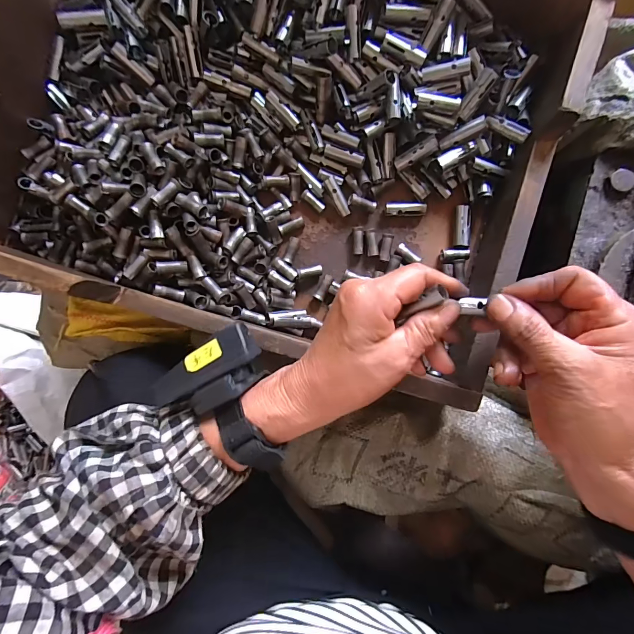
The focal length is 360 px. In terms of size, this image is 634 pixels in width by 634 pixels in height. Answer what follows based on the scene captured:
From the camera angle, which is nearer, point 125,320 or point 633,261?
point 633,261

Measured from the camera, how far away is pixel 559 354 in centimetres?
20.1

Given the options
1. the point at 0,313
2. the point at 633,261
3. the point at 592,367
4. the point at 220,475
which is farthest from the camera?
the point at 0,313

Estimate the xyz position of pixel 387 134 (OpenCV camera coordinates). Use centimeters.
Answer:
(6.2, -16.1, 31.2)

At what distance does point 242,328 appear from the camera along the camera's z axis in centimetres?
24.0

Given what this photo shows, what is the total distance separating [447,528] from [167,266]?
0.749 m

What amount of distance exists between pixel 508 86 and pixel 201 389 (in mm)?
328

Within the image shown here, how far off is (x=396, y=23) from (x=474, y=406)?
313mm

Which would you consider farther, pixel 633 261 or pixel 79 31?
pixel 79 31

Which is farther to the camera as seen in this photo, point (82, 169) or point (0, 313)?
point (0, 313)

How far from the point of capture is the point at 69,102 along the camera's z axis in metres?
0.326

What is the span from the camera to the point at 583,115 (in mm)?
300

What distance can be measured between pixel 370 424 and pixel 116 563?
0.694ft

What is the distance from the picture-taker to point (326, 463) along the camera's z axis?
328mm

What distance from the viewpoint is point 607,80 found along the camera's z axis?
29.4 centimetres

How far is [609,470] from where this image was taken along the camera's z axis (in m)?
0.199

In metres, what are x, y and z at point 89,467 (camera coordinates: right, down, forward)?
(-0.145, 0.096, 0.231)

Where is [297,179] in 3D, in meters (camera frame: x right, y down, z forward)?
(-0.018, -0.127, 0.328)

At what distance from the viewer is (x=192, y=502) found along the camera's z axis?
0.233 metres

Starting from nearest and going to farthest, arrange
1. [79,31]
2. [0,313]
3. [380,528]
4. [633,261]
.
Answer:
[633,261]
[79,31]
[0,313]
[380,528]

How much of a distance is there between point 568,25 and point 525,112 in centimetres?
6.3

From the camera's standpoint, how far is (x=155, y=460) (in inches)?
9.11

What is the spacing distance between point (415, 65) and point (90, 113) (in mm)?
289
